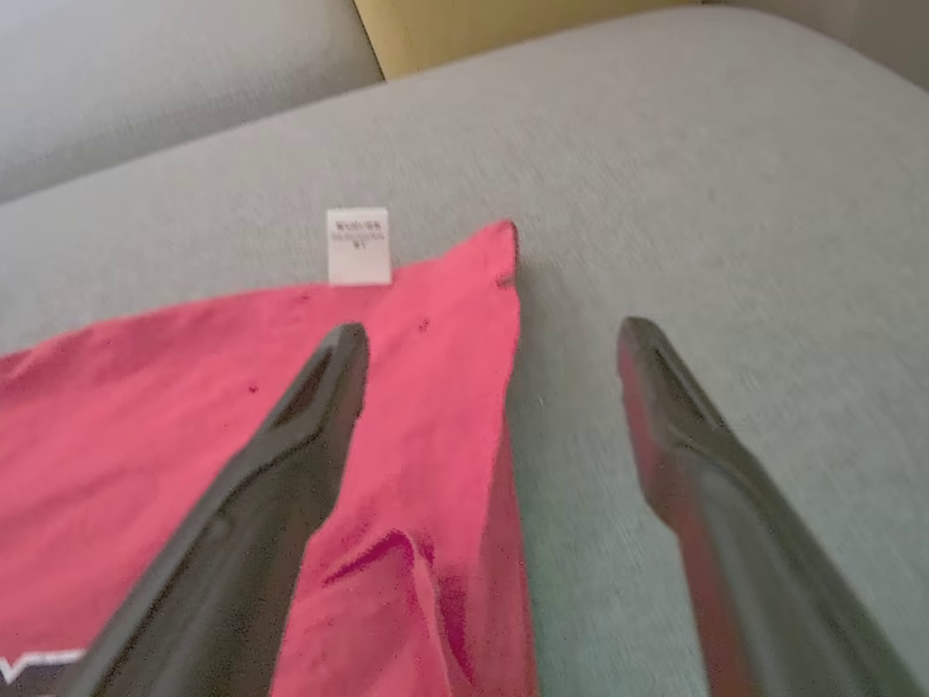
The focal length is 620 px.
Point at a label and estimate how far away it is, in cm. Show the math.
Pixel: (355, 225)
Edge pixels: (357, 209), (360, 285)
Size in the image = sqrt((360 - 357)^2 + (285 - 209)^2) = 76 px
Physical size ≈ 3.2 cm
Distance = focal length * physical size / size in the image = 620 * 3.2 / 76 = 26.1 cm
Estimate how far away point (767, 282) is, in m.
0.25
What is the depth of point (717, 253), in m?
0.26
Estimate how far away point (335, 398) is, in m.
0.09
